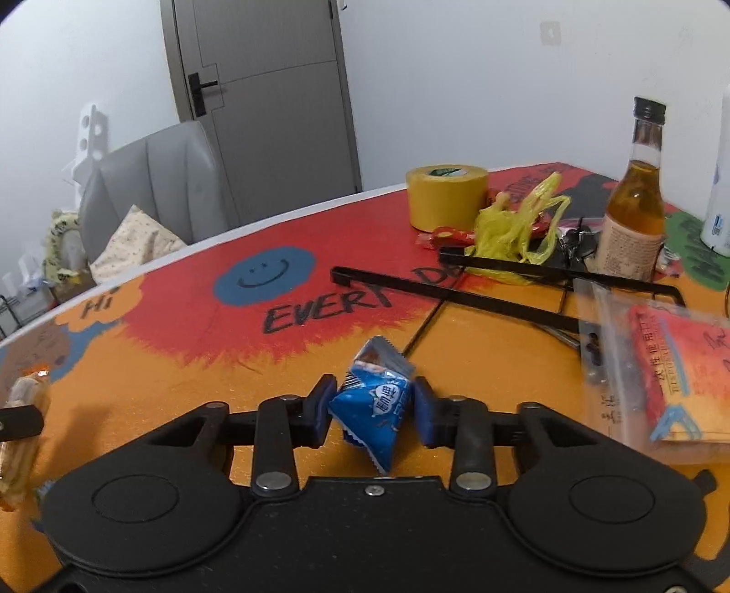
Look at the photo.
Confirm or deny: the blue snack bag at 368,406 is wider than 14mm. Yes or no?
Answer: Yes
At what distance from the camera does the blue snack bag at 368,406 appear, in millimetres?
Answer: ~121mm
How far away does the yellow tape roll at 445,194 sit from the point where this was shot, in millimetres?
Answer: ~288mm
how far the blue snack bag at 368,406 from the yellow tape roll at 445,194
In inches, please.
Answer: ~9in
